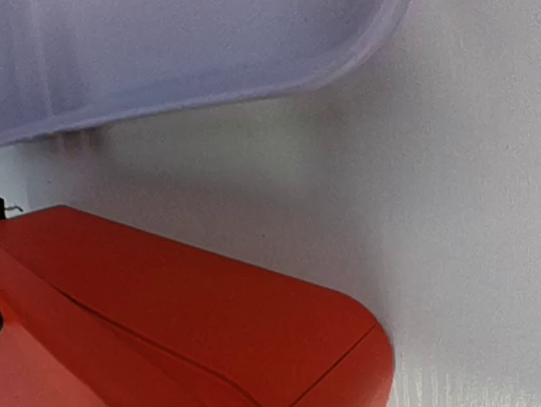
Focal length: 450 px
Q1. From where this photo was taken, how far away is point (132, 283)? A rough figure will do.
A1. 122 millimeters

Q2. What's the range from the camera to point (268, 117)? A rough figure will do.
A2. 123 millimeters

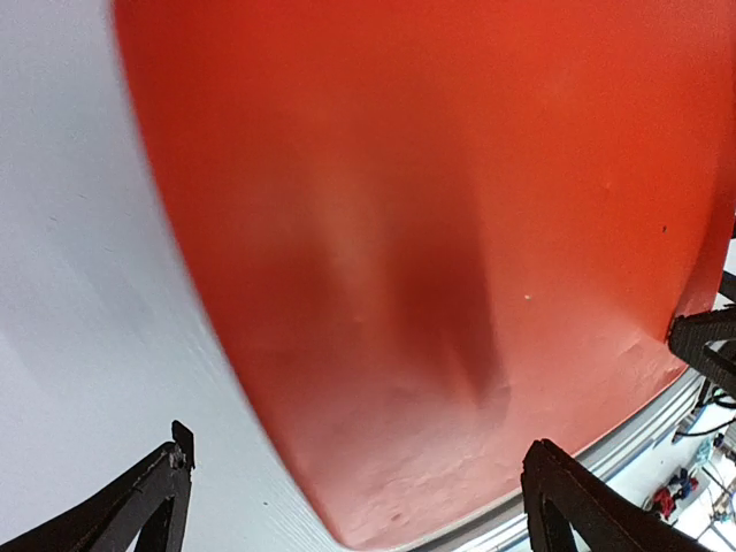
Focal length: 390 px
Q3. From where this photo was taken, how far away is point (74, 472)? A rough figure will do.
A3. 138 millimeters

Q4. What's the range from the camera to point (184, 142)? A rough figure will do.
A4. 106 millimeters

